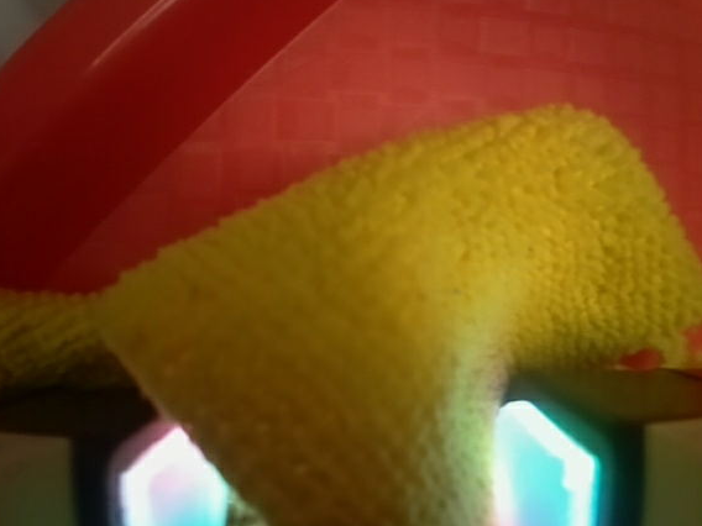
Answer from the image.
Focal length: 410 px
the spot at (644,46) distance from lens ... 7.8 centimetres.
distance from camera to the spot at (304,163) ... 6.9 centimetres.
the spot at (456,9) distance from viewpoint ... 7.1 centimetres.
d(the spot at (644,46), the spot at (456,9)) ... 4.1 centimetres.
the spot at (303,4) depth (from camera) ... 6.4 centimetres.
